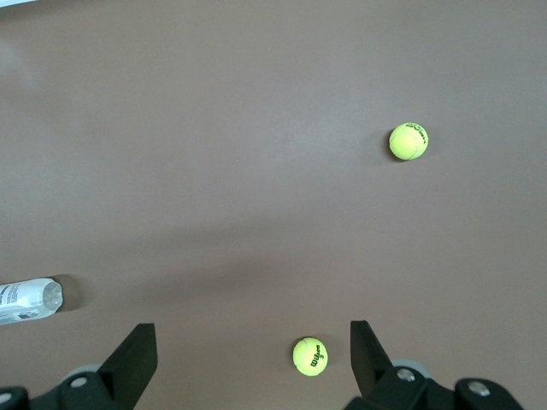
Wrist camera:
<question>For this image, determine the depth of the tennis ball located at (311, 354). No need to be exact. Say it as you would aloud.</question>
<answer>six hundred twenty-eight millimetres</answer>
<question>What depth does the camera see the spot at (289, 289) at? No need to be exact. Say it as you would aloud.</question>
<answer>six hundred seventy millimetres</answer>
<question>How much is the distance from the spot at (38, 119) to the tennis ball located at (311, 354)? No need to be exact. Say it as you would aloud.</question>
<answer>six hundred ninety-two millimetres</answer>
